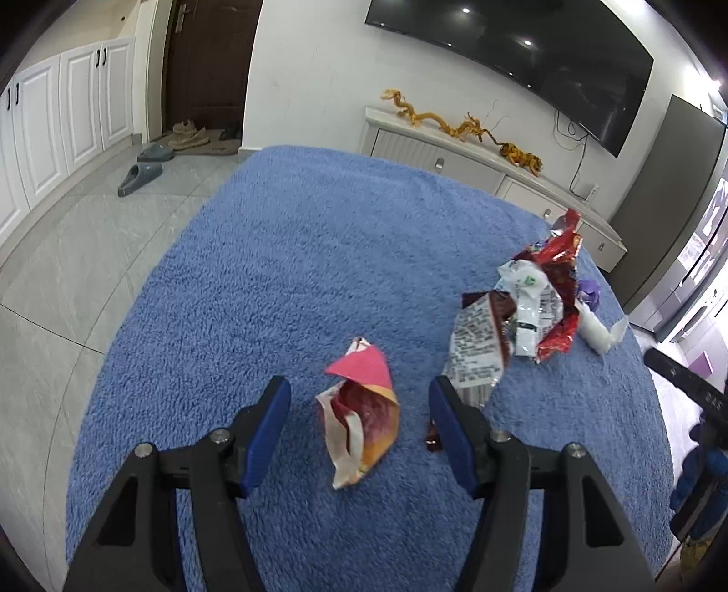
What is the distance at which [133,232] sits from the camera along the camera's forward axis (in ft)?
2.666

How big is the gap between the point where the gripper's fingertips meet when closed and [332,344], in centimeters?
3.7

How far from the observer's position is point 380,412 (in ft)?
0.383

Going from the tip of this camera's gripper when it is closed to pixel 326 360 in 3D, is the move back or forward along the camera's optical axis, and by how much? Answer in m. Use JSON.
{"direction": "forward", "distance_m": 0.023}

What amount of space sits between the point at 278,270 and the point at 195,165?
4.962 feet

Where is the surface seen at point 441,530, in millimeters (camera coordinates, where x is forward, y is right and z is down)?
(103, 41, 112)

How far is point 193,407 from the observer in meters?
0.117

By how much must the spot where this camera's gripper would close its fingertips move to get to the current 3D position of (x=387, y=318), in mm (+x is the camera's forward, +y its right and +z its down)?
(53, 19, -27)

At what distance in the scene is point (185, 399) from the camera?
11.7 centimetres

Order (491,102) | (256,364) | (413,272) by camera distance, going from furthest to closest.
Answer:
(491,102)
(413,272)
(256,364)

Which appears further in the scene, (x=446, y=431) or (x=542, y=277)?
(x=542, y=277)

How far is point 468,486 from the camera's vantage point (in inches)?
2.50

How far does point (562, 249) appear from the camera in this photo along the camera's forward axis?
19.1 cm

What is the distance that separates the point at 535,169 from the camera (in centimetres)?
107.8

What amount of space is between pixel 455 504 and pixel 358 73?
1403mm

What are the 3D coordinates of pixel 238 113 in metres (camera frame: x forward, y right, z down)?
(1.456, -0.843, -1.343)

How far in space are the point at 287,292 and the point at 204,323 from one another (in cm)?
5.8

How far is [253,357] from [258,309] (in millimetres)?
33

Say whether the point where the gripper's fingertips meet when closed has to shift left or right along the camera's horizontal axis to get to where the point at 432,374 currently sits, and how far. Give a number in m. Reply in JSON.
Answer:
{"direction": "right", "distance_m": 0.045}

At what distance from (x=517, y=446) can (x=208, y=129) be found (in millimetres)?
2314

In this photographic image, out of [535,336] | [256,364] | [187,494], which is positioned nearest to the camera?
[187,494]

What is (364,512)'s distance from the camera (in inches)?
4.12

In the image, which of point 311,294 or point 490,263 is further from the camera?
point 490,263

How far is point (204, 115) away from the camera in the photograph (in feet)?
4.765

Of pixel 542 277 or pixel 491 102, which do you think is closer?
pixel 542 277

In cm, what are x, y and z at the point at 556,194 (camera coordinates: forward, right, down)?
(104.7, 97.4, -55.8)

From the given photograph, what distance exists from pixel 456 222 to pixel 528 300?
14.0cm
